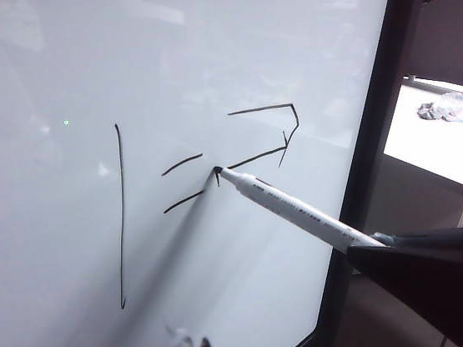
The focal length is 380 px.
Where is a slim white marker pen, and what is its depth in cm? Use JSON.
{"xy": [296, 212], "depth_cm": 23.0}
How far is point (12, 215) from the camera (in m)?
0.181
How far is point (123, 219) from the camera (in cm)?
22.8
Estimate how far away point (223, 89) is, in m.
0.240
